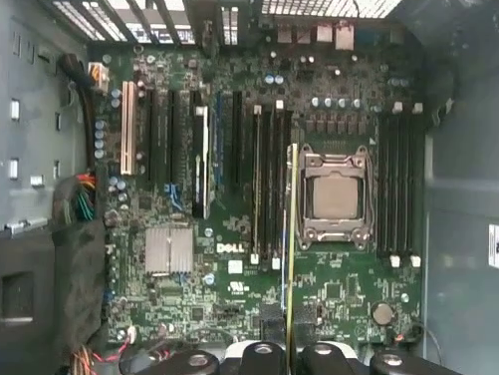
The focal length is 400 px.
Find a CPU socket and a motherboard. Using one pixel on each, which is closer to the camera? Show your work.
CPU socket: pixel (336, 182), depth ≈ 38.2 cm
Motherboard: pixel (198, 131), depth ≈ 31.2 cm
Depths: 31.2 < 38.2
Closer: motherboard
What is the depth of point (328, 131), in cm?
38.3
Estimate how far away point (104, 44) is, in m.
0.374
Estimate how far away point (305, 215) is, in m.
0.382
